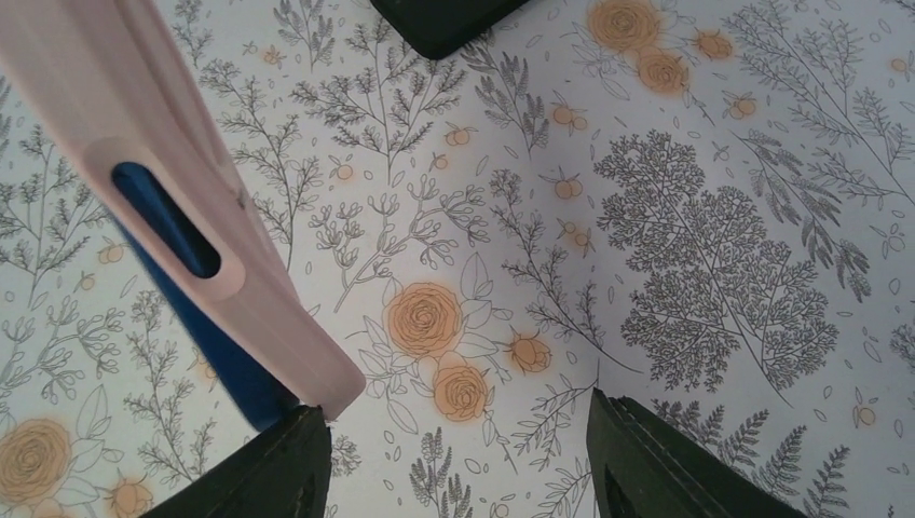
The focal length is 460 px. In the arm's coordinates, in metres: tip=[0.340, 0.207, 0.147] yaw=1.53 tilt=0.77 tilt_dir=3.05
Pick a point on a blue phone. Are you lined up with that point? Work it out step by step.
Blue phone: pixel (232, 363)
Spot straight below the gripper: (461, 422)
Error right in the image ≈ -0.046 m
Error up in the image ≈ 0.012 m
Image right, in the arm's axes = (cos(yaw), sin(yaw)) = (cos(1.53), sin(1.53)) = (0.041, 0.999)
Image up, in the arm's axes = (-sin(yaw), cos(yaw)) = (-0.999, 0.041)
Move = error right × image right + error up × image up = -0.046 × (0.041, 0.999) + 0.012 × (-0.999, 0.041) = (-0.014, -0.045) m
Goal = tip + move = (0.340, 0.207) + (-0.014, -0.045) = (0.326, 0.162) m
Distance to move = √((-0.014)² + (-0.045)²) = 0.047 m
Lined up (within 0.02 m)? 0.047 ≥ 0.02, so no
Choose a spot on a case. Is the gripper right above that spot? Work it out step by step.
Case: pixel (162, 131)
Spot straight below the gripper: (461, 422)
Error right in the image ≈ -0.048 m
Error up in the image ≈ 0.043 m
Image right, in the arm's axes = (cos(yaw), sin(yaw)) = (cos(1.53), sin(1.53)) = (0.041, 0.999)
Image up, in the arm's axes = (-sin(yaw), cos(yaw)) = (-0.999, 0.041)
Move = error right × image right + error up × image up = -0.048 × (0.041, 0.999) + 0.043 × (-0.999, 0.041) = (-0.045, -0.046) m
Goal = tip + move = (0.340, 0.207) + (-0.045, -0.046) = (0.295, 0.161) m
Distance to move = √((-0.045)² + (-0.046)²) = 0.064 m
Lined up (within 0.02 m)? 0.064 ≥ 0.02, so no
